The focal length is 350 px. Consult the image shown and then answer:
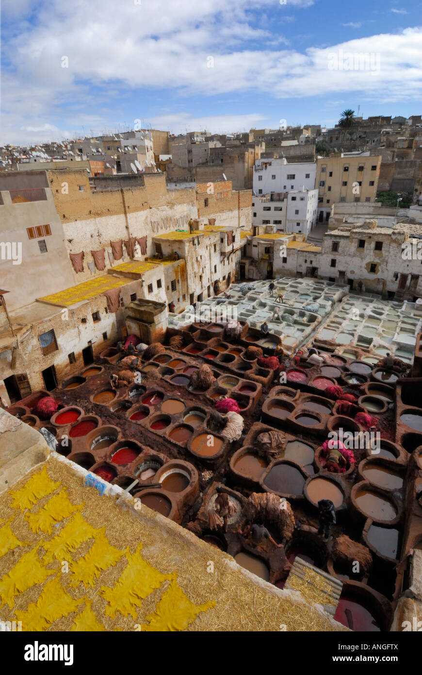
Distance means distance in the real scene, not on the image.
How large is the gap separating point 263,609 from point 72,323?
15830mm

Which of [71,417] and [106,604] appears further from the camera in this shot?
[71,417]

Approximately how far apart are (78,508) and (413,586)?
761 centimetres

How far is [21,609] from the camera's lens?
275 inches

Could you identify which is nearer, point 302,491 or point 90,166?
point 302,491

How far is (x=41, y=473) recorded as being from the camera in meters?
9.56

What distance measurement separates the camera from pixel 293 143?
67125 mm

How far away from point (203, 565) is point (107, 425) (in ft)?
30.0

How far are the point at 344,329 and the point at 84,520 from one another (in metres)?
20.7

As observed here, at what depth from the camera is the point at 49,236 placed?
19.9 metres

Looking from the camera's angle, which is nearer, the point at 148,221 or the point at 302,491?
the point at 302,491

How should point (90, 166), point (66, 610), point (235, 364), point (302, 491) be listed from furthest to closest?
point (90, 166) → point (235, 364) → point (302, 491) → point (66, 610)

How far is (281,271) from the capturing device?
35219mm

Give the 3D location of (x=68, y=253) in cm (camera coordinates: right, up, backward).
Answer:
(-867, 510, -2144)

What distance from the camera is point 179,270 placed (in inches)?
1061

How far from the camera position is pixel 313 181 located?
5162cm

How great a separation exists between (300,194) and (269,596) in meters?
47.4

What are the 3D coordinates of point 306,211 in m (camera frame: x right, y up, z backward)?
(12.76, 16.70, -46.88)

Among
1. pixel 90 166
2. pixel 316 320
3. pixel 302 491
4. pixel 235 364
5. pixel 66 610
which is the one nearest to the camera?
pixel 66 610

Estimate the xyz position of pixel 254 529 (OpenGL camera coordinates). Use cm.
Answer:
(136, -593, -1091)

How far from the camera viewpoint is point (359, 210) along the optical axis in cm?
4728

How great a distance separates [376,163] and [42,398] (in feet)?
166

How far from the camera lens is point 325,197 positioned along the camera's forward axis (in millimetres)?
52812
